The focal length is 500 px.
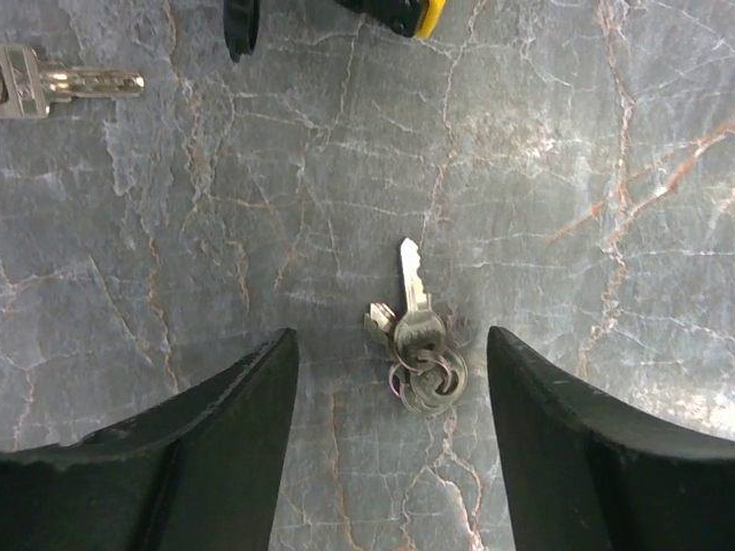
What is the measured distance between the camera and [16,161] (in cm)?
14.2

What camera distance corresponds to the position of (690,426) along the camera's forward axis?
6.70 inches

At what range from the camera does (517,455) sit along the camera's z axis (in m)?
0.108

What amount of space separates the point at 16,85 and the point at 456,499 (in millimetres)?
181

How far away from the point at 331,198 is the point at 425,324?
48 mm

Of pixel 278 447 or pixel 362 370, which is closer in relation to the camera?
pixel 278 447

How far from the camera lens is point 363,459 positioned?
6.50 inches

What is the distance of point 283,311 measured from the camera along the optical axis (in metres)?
0.154

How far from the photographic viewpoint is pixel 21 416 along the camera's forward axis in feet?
0.511

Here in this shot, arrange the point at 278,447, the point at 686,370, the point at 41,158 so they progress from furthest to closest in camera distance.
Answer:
the point at 686,370
the point at 41,158
the point at 278,447

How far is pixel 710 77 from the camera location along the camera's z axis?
14.8 centimetres

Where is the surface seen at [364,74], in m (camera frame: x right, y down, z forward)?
(-0.001, -0.058, 0.143)

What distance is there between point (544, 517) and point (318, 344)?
0.087 meters

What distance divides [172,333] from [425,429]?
3.38 inches

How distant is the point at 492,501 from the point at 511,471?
0.219 ft

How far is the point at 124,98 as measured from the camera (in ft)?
0.461

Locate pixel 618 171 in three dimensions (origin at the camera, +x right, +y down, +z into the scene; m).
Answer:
(0.079, -0.033, 0.152)

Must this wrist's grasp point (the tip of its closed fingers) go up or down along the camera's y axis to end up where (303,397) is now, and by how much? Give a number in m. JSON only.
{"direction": "down", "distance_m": 0.020}

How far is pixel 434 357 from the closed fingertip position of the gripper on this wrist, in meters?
0.017

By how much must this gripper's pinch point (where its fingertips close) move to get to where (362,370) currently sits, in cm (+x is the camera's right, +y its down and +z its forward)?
(-0.9, 1.1, 1.0)

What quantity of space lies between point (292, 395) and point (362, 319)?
0.032m

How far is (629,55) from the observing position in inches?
5.73

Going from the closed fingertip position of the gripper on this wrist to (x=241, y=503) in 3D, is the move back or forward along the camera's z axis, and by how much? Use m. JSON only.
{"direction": "back", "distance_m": 0.055}

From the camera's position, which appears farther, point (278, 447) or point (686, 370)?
point (686, 370)

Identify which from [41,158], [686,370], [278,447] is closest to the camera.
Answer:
[278,447]

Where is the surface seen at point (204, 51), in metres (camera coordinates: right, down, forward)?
(-0.045, -0.062, 0.140)

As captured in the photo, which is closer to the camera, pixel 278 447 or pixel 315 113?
pixel 278 447
